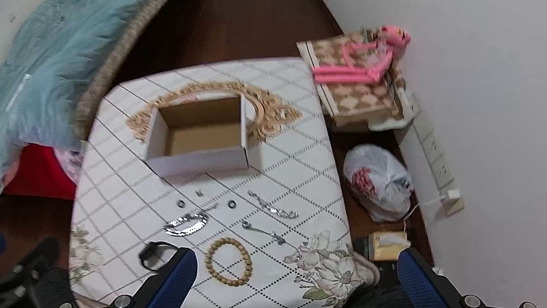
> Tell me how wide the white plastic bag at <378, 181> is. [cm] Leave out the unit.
20.5
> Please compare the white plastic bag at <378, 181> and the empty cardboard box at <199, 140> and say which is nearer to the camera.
empty cardboard box
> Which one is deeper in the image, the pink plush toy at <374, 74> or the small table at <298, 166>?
pink plush toy
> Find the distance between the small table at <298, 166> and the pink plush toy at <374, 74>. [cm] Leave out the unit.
53.3
